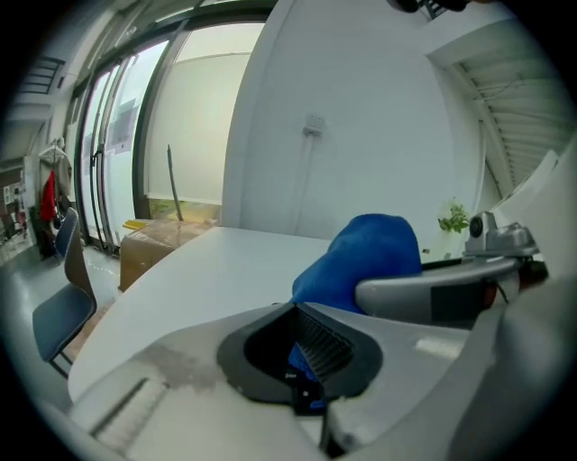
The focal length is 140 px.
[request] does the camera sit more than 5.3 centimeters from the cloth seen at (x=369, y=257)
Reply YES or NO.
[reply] YES.
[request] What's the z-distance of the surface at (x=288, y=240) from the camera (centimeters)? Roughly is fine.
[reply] The surface at (x=288, y=240) lies at roughly 48 centimeters from the camera.
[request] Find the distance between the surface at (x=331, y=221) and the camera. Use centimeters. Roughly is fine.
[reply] The surface at (x=331, y=221) is at a depth of 68 centimeters.
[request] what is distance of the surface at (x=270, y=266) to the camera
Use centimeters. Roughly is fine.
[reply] Looking through the camera, the surface at (x=270, y=266) is about 32 centimeters away.
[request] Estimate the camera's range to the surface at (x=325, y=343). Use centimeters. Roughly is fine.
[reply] Looking through the camera, the surface at (x=325, y=343) is about 7 centimeters away.
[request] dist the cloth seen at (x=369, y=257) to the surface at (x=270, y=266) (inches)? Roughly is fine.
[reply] The cloth seen at (x=369, y=257) and the surface at (x=270, y=266) sit about 10 inches from each other.
